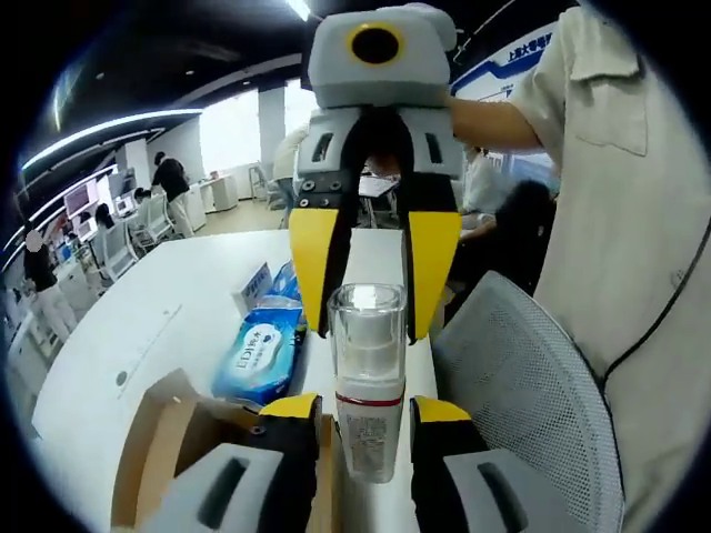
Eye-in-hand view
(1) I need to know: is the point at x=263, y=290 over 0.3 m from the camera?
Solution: yep
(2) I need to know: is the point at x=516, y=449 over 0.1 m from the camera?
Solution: yep
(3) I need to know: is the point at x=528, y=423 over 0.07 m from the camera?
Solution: yep
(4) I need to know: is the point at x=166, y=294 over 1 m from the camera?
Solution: nope
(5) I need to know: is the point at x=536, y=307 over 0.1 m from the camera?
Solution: yep
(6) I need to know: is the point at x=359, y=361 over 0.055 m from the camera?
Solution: yep
